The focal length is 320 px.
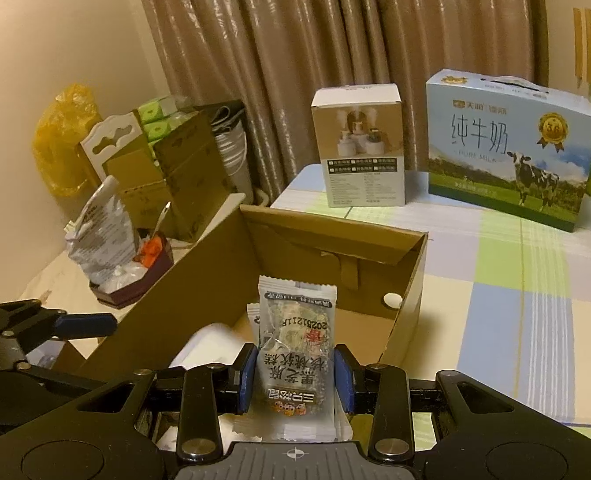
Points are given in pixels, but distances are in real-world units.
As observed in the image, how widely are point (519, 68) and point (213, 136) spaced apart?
1.29 meters

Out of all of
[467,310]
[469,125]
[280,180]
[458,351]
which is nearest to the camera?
[458,351]

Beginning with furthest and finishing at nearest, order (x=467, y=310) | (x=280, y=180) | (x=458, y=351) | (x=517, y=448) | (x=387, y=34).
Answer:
(x=280, y=180)
(x=387, y=34)
(x=467, y=310)
(x=458, y=351)
(x=517, y=448)

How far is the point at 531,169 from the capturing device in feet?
1.31

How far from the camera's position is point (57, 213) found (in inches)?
50.23

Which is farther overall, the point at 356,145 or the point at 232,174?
the point at 232,174

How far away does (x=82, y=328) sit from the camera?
0.650 feet

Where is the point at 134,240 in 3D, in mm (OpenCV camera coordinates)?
(-544, -10, 1027)

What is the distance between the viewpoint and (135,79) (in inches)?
61.28

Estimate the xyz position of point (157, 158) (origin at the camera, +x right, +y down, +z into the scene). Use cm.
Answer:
(-44.0, -27.2, 98.2)

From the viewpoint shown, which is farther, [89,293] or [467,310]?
[89,293]

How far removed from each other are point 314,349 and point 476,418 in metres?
0.08

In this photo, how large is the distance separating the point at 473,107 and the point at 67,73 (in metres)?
1.68

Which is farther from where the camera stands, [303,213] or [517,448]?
[303,213]

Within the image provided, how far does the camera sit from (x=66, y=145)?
1.07m

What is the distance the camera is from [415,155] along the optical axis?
4.436 ft

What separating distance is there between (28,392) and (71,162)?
1.36 meters

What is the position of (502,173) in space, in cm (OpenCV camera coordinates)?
(32.2, -11.1, 43.8)

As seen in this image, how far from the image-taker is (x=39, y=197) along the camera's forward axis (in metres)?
1.18

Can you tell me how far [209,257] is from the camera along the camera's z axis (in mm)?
347

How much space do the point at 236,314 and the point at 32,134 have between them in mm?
1430

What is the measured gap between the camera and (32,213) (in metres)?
1.16

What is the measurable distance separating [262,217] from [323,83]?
3.929ft
